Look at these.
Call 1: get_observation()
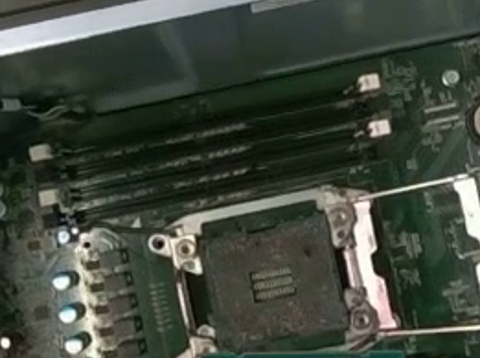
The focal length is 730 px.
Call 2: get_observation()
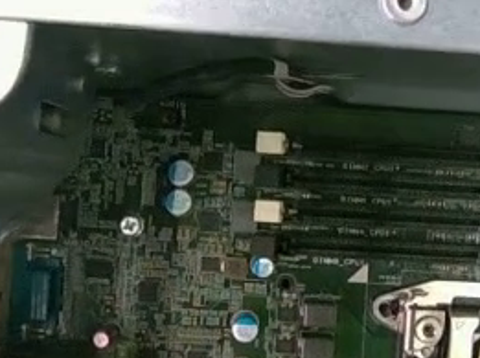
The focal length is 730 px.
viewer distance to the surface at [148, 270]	230 mm
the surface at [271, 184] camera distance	214 mm
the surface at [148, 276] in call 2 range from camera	230 mm
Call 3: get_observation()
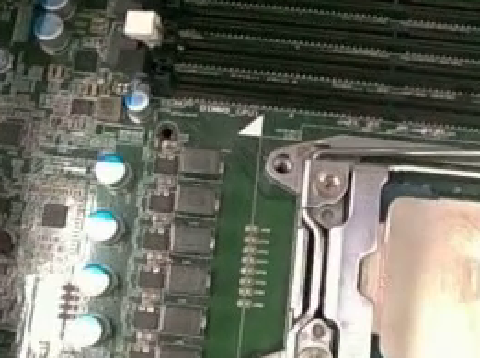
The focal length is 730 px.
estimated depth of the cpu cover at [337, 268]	186 mm
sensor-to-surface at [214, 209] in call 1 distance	331 mm
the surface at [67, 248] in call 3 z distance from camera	193 mm
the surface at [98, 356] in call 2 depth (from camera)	227 mm
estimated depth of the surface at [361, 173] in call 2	229 mm
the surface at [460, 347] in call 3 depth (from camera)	180 mm
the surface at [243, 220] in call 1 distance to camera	330 mm
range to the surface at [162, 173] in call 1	333 mm
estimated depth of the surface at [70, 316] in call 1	324 mm
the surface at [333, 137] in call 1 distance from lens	328 mm
